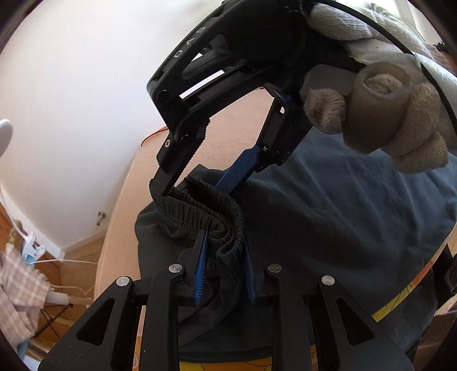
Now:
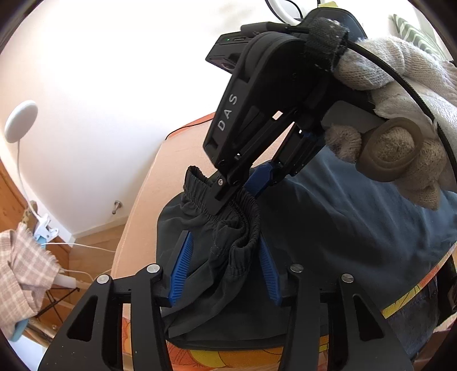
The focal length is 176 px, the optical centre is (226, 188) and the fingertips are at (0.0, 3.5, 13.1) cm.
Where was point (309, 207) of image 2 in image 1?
[285, 211]
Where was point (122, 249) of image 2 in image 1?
[104, 262]
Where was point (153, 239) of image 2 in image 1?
[133, 249]
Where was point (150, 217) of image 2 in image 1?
[127, 226]
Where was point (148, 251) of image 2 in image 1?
[129, 262]
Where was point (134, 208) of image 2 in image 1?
[112, 219]
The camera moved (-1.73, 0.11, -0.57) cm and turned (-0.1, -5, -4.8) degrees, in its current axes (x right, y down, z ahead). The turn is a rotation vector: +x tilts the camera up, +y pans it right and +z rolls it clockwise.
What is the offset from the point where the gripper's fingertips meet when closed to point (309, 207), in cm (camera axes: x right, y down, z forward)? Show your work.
Match in image 1: (285, 211)
Lens distortion: too large to triangulate
Estimated depth ≈ 15.8 cm
Right of the camera ≈ 8.1 cm
Down from the camera ≈ 1.9 cm
Offset = (right, down, depth) - fingertips = (8.1, 1.9, 15.8) - (0.0, 3.5, 13.1) = (8.1, -1.6, 2.7) cm
Would closing now pinch that exact spot? no
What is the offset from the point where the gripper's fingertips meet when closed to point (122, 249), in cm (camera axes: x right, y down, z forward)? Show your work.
Match in image 1: (104, 262)
Lens distortion: too large to triangulate
Estimated depth ≈ 22.3 cm
Right of the camera ≈ -15.7 cm
Down from the camera ≈ 9.3 cm
Offset = (right, down, depth) - fingertips = (-15.7, 9.3, 22.3) - (0.0, 3.5, 13.1) = (-15.7, 5.8, 9.2) cm
Would closing now pinch that exact spot? no
